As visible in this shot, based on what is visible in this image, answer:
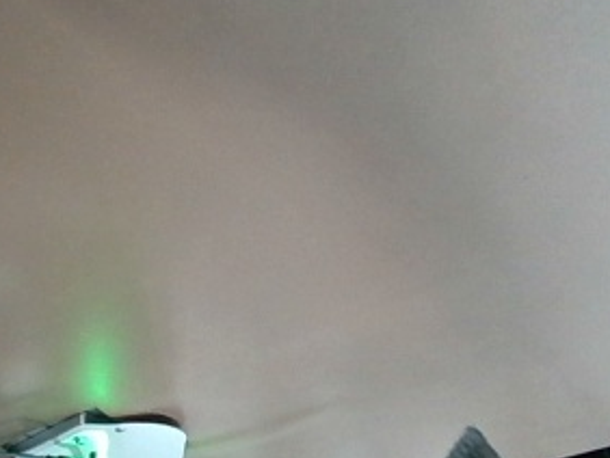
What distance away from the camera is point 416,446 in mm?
1253

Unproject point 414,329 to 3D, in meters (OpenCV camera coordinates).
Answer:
(0.112, 0.105, 0.887)

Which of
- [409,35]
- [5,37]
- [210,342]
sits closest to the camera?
[5,37]

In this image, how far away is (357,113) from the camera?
1.855 ft

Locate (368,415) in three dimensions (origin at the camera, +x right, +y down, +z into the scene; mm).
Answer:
(82, 245, 1102)

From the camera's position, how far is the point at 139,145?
0.554 meters

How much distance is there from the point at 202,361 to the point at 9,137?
408 mm

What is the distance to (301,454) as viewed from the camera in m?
1.214

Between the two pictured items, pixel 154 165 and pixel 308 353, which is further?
pixel 308 353

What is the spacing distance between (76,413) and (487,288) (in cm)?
48.0

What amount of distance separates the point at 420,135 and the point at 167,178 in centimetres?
18.0

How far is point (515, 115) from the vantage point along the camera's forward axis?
1.954 feet

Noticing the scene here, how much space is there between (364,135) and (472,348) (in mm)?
443

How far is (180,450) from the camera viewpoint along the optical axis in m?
1.029

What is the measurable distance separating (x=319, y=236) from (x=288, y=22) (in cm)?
24.6

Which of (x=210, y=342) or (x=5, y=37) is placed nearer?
(x=5, y=37)

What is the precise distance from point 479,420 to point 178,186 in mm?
740

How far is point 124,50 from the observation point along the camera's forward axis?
0.478m

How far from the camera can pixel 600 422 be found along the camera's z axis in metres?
1.290

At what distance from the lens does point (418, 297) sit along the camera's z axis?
2.695 ft

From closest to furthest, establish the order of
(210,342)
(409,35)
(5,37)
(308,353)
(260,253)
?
1. (5,37)
2. (409,35)
3. (260,253)
4. (210,342)
5. (308,353)

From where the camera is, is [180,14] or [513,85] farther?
[513,85]

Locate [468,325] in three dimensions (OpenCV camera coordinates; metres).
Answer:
(0.169, 0.102, 0.897)
